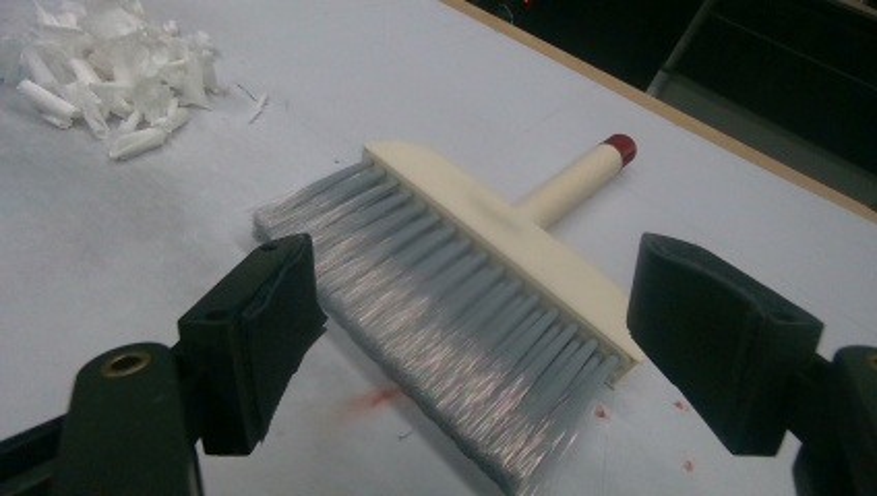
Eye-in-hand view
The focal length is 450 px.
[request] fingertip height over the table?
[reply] 73 mm
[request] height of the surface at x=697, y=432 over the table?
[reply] 0 mm
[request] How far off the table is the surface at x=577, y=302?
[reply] 22 mm
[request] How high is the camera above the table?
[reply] 154 mm
